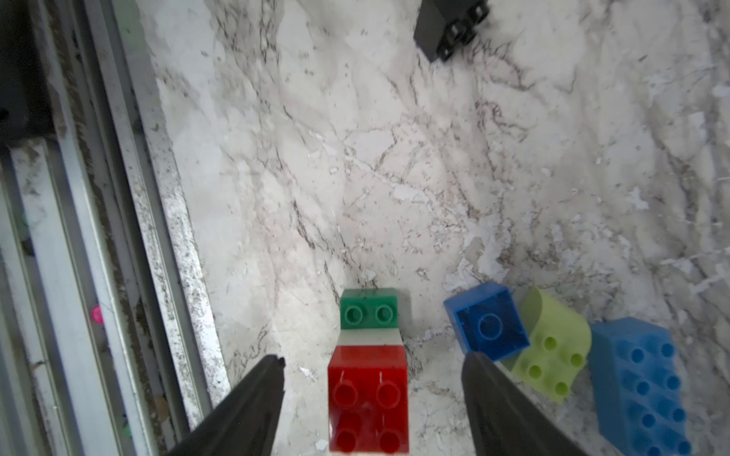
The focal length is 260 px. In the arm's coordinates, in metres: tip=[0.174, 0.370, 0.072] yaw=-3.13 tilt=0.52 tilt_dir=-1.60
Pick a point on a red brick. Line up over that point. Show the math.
Red brick: pixel (367, 398)
Where the gripper would land: (368, 367)
Gap right in the image ≈ 0.000 m
Gap up in the image ≈ -0.011 m
Image right, in the arm's axes = (cos(yaw), sin(yaw)) = (cos(-3.13), sin(-3.13)) = (-1.000, -0.012)
Image up, in the arm's axes = (-sin(yaw), cos(yaw)) = (0.012, -1.000)
Move = gap right × image right + gap up × image up = 0.000 × (-1.000, -0.012) + (-0.011) × (0.012, -1.000) = (0.000, 0.011) m
New position = tip + move = (0.174, 0.370) + (0.000, 0.011) = (0.174, 0.381) m
Length of the move = √(0.000² + 0.011²) = 0.011 m
Lined up already (within 0.02 m)? 0.011 < 0.02, so yes
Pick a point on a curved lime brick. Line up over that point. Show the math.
Curved lime brick: pixel (554, 346)
Where the gripper would land: (368, 367)
Gap right in the image ≈ 0.100 m
Gap up in the image ≈ -0.006 m, after correcting for the viewing angle (in raw pixels, the point is above the landing spot)
Image right, in the arm's axes = (cos(yaw), sin(yaw)) = (cos(-3.13), sin(-3.13)) = (-1.000, -0.012)
Image up, in the arm's axes = (-sin(yaw), cos(yaw)) = (0.012, -1.000)
Move = gap right × image right + gap up × image up = 0.100 × (-1.000, -0.012) + (-0.006) × (0.012, -1.000) = (-0.100, 0.005) m
New position = tip + move = (0.174, 0.370) + (-0.100, 0.005) = (0.074, 0.375) m
Length of the move = √((-0.100)² + 0.005²) = 0.100 m
Lined up already (within 0.02 m)? 0.100 ≥ 0.02, so no
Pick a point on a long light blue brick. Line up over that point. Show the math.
Long light blue brick: pixel (639, 386)
Where the gripper would land: (368, 367)
Gap right in the image ≈ 0.148 m
Gap up in the image ≈ -0.027 m
Image right, in the arm's axes = (cos(yaw), sin(yaw)) = (cos(-3.13), sin(-3.13)) = (-1.000, -0.012)
Image up, in the arm's axes = (-sin(yaw), cos(yaw)) = (0.012, -1.000)
Move = gap right × image right + gap up × image up = 0.148 × (-1.000, -0.012) + (-0.027) × (0.012, -1.000) = (-0.148, 0.025) m
New position = tip + move = (0.174, 0.370) + (-0.148, 0.025) = (0.026, 0.395) m
Length of the move = √((-0.148)² + 0.025²) = 0.150 m
Lined up already (within 0.02 m)? 0.150 ≥ 0.02, so no
